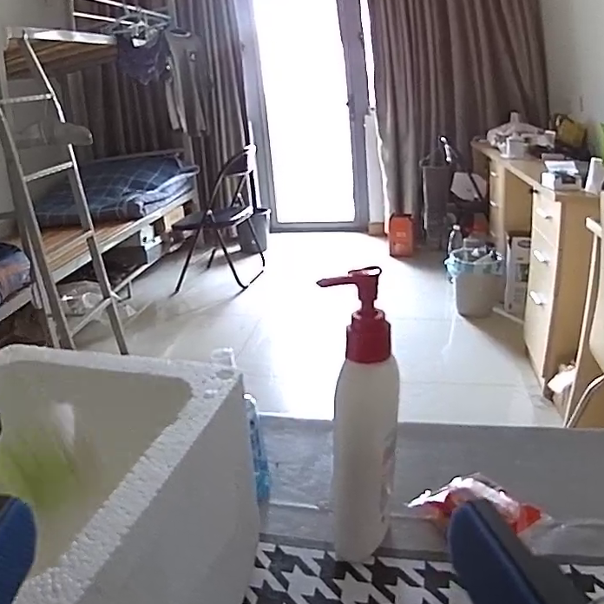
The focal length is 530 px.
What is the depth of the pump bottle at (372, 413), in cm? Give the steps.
Actual size: about 3.8 cm
Opposite edges: (334, 416), (399, 412)
Size in pixels = sqrt((399 - 334)^2 + (416 - 412)^2) = 65 px
Depth = focal length * actual size / size in pixels = 530 * 3.8 / 65 = 31.0 cm
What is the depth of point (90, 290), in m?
2.485
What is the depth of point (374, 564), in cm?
33.9
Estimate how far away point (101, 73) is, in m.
3.572
